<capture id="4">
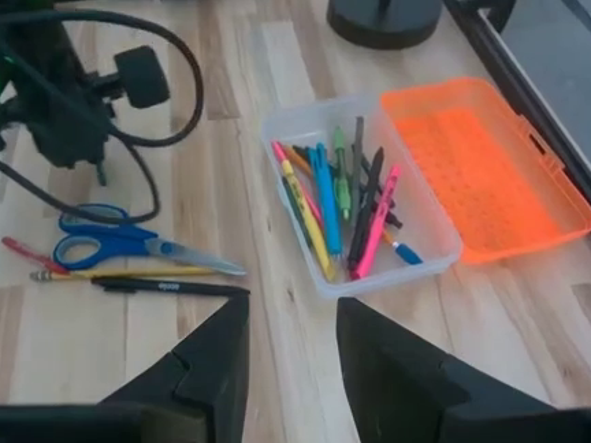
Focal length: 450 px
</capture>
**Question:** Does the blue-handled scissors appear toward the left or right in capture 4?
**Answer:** Left

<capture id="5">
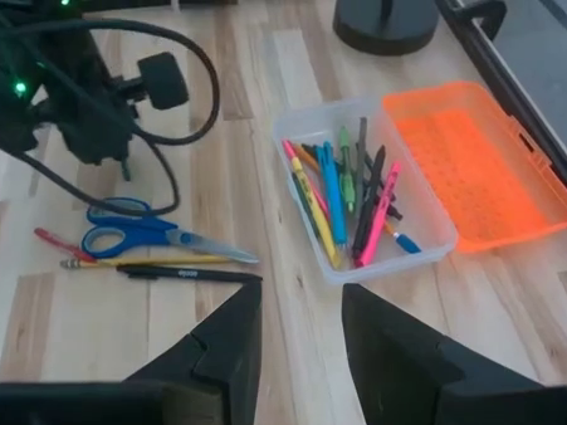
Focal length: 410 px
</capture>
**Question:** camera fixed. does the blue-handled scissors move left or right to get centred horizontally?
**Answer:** Right

